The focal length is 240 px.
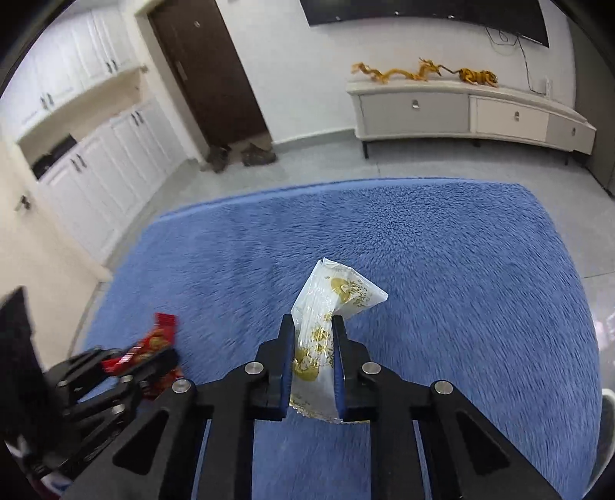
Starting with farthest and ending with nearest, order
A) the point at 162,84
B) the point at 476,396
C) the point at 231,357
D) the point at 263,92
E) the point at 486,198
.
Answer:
the point at 162,84 > the point at 263,92 > the point at 486,198 > the point at 231,357 > the point at 476,396

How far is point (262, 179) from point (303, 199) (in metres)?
1.243

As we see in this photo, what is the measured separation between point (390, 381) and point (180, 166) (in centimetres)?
256.2

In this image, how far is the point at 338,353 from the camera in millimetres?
90

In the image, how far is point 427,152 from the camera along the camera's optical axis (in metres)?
1.116

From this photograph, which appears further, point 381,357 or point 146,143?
point 146,143

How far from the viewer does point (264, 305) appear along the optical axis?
18.3 cm

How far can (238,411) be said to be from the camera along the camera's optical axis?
0.056 m

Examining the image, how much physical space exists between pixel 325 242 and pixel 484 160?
4.356ft

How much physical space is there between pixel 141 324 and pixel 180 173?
233.6cm

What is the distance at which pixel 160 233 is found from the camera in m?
0.315

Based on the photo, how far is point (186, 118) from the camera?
71.14 inches

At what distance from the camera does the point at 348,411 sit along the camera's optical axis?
6.5cm

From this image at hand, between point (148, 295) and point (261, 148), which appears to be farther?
point (261, 148)

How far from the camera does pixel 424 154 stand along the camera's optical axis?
110.5 cm

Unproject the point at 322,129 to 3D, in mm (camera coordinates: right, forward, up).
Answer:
(71, 1386, 870)

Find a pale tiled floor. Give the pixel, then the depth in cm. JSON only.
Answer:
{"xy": [307, 162], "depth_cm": 135.9}

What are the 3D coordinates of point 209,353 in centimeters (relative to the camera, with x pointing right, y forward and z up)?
(-8.1, 16.6, -7.2)
